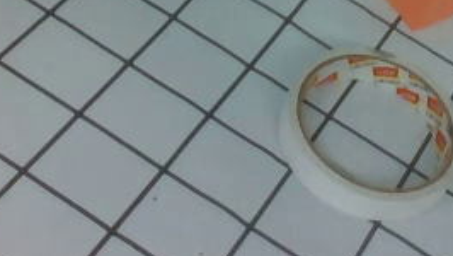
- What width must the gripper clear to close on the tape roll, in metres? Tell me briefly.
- Close to 0.090 metres.
